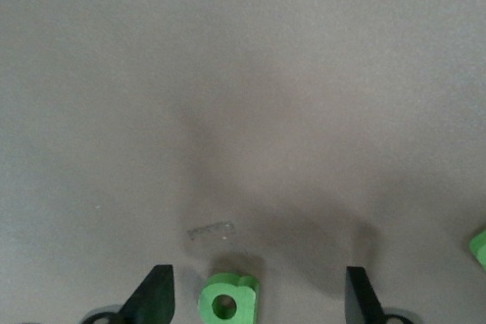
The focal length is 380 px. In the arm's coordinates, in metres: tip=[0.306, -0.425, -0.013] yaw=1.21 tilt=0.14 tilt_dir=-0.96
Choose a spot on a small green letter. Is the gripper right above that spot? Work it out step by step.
Small green letter: at (227, 300)
Where the gripper would land: (258, 296)
Gap right in the picture ≈ -0.014 m
Gap up in the picture ≈ -0.001 m
Picture right, in the arm's axes = (cos(yaw), sin(yaw)) = (cos(1.21), sin(1.21)) = (0.353, 0.936)
Picture up, in the arm's axes = (-sin(yaw), cos(yaw)) = (-0.936, 0.353)
Move = gap right · picture right + gap up · picture up = -0.014 · (0.353, 0.936) + (-0.001) · (-0.936, 0.353) = (-0.004, -0.013) m
Goal = tip + move = (0.306, -0.425) + (-0.004, -0.013) = (0.302, -0.438) m
Length of the move = √((-0.004)² + (-0.013)²) = 0.014 m
Lined up (within 0.02 m)? 0.014 < 0.02, so yes
